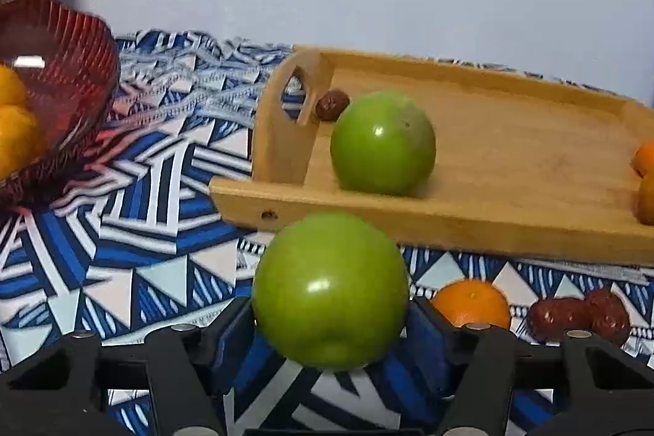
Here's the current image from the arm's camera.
- With the red ribbed bowl at pixel [65, 59] as the reference, is the tangerine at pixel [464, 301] down or up on screen?
- Down
- Ignoring horizontal offset, is the red ribbed bowl at pixel [65, 59] down or up from the green apple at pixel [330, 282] in the frame?
- Up
- If the wooden tray at pixel [533, 175] were pushed to the green apple, would it move closer to the viewer or farther from the viewer?
- Closer
- Which way does the red ribbed bowl at pixel [65, 59] need to move relative to the camera to reach the green apple, farther or closer?
- Closer
- Which vertical direction in the image is the green apple from the wooden tray at pixel [533, 175]? Answer up or down.
- Down
- To reach the red ribbed bowl at pixel [65, 59], which way would the tangerine need to slide across the image, right or left?
- Left
- Is the measured width of the green apple below 10 centimetres?
- Yes
